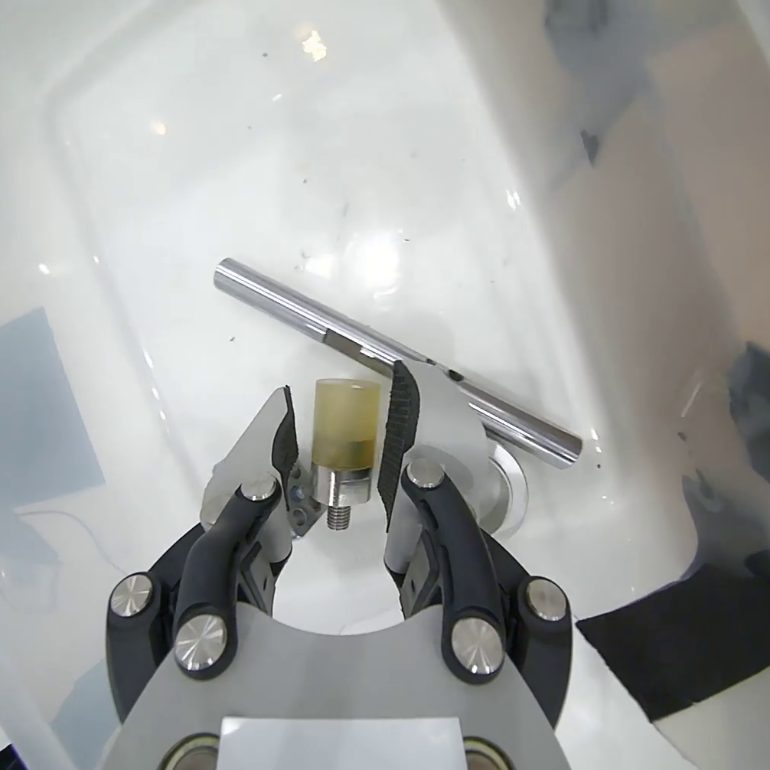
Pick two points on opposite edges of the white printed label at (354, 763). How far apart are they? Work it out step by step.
True span ≈ 3.3 cm
Edges: (218, 763), (464, 763)
Span in pixels = 464 − 218 = 246 px
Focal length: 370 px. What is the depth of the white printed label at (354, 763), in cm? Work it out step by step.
Depth = focal length × true span ÷ span in pixels = 370 × 3.3 ÷ 246 = 5.0 cm
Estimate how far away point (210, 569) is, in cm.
7.0
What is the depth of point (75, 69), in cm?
16.1
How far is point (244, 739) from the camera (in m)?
0.050
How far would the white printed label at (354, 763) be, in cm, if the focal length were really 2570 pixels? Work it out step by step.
Depth = focal length × true span ÷ span in pixels = 2570 × 3.3 ÷ 246 = 34.5 cm
